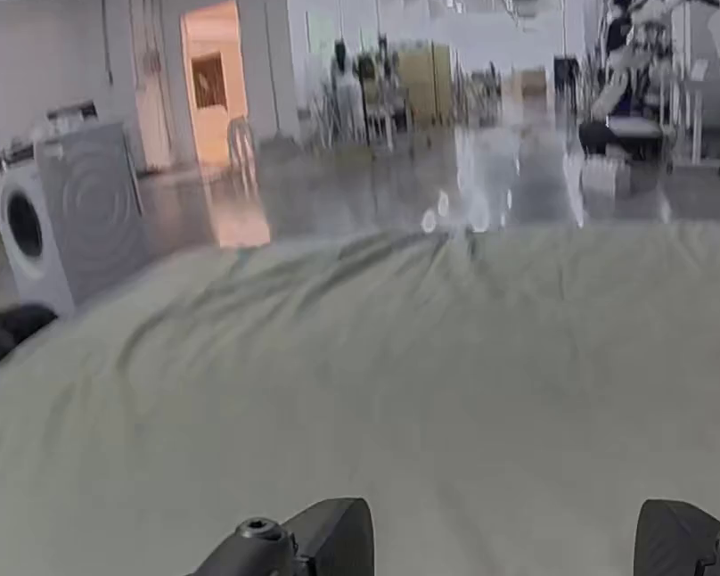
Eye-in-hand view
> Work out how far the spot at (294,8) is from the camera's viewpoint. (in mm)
6555 mm
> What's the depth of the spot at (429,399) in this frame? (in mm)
493 mm
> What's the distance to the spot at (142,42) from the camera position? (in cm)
666.0 cm
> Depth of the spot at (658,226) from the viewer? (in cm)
84.2 cm
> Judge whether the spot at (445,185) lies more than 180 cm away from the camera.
yep
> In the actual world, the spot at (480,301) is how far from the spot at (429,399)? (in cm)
22.7 cm
